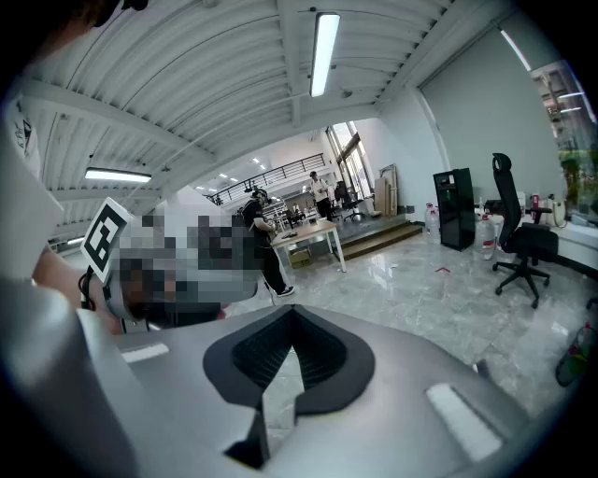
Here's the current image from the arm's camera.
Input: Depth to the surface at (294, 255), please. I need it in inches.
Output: 106.4 in.
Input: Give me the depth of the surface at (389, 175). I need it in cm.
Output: 288.0 cm.
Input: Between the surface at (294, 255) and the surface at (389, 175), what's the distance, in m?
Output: 2.920 m.
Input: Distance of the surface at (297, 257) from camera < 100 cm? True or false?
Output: False.
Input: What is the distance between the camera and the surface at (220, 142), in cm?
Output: 223.0 cm.
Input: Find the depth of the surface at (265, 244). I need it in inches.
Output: 71.8 in.
